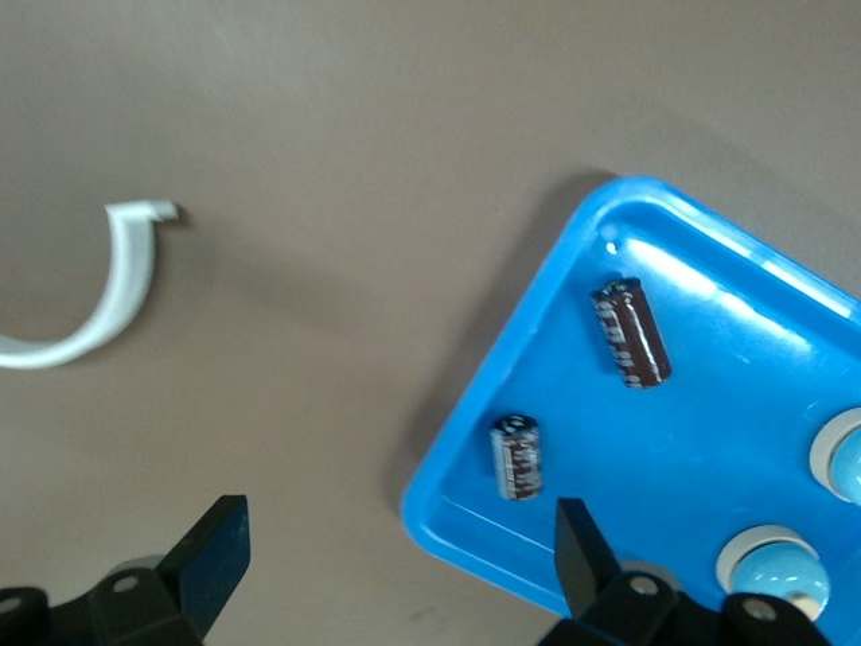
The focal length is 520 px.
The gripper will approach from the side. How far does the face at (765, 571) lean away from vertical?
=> 50 degrees
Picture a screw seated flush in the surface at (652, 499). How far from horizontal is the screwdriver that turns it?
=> 90 degrees
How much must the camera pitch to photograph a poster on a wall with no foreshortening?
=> 75 degrees
